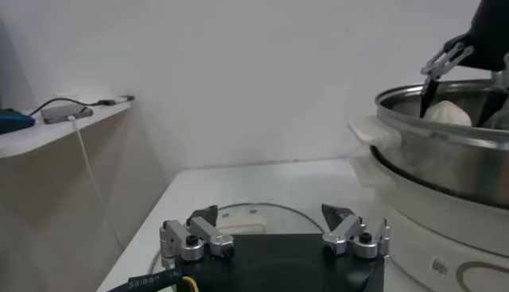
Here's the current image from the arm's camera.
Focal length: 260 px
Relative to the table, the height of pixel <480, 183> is 17.2 centimeters.
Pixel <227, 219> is 0.0 centimeters above the table.
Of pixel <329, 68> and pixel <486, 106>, pixel <329, 68> is higher.
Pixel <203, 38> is 33.6 centimeters above the table.
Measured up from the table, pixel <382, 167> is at 14.8 centimeters.
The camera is 30.9 centimeters above the table.
